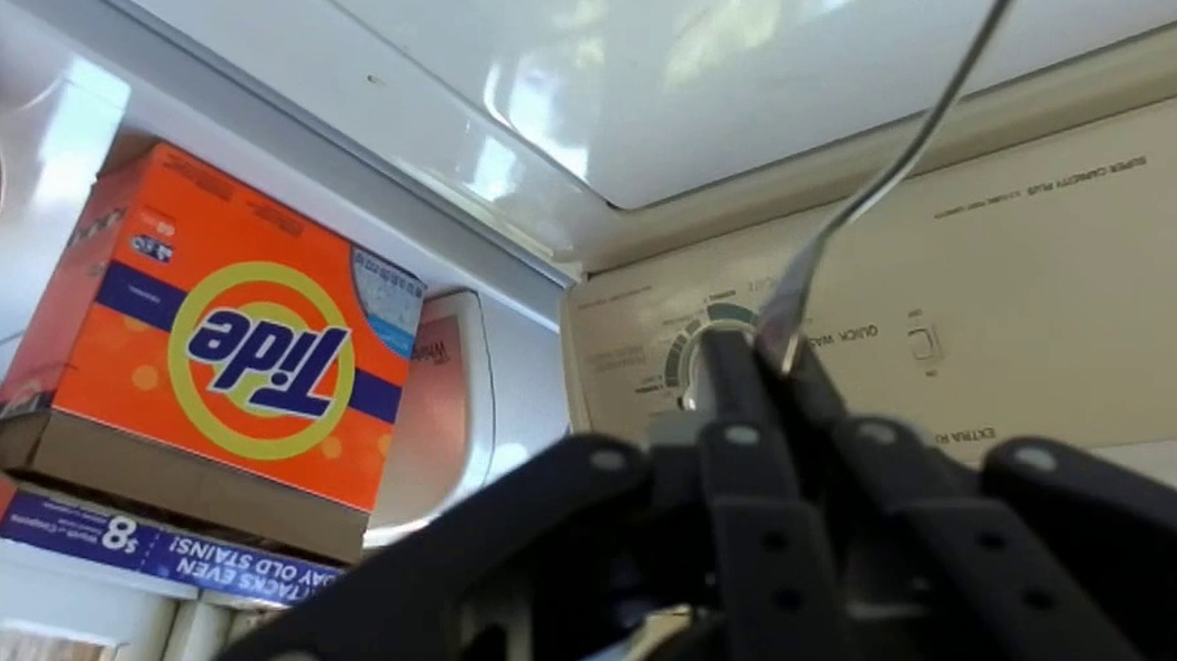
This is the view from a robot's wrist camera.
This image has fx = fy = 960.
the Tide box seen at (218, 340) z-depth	61.0 cm.
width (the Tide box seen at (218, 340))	24.1 cm.
